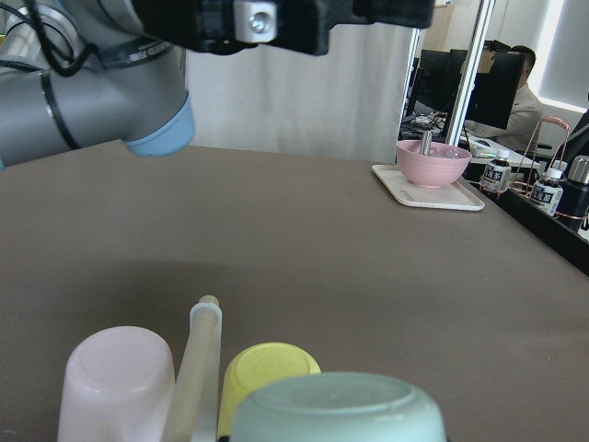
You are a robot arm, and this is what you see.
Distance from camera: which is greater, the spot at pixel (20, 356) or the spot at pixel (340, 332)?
The spot at pixel (340, 332).
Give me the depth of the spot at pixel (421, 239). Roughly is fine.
About 0.83 metres.
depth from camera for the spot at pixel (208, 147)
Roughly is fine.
About 1.29 metres.
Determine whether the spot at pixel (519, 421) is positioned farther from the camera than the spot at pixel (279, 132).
No.
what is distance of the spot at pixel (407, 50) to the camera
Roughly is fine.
About 1.79 metres.
